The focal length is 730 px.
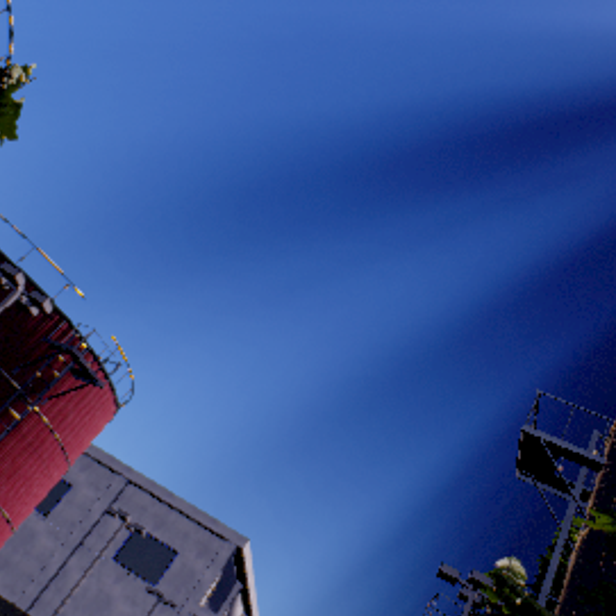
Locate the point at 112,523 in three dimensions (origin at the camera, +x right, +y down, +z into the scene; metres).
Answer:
(-13.64, 14.92, 62.53)

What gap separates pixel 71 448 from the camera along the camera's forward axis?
121ft

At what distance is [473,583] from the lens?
2345cm

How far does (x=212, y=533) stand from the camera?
2434 inches

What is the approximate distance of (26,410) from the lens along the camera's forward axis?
32.8m

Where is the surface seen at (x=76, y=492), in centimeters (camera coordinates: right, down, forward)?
(-1673, 1281, 6386)

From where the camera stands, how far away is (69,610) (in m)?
59.6

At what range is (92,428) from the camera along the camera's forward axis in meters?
37.8

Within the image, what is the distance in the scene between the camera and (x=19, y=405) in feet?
108

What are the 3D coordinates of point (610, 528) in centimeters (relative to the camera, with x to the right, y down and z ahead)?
(353, 243, 856)

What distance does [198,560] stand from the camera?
2401 inches

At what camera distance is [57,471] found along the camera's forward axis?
37.2m
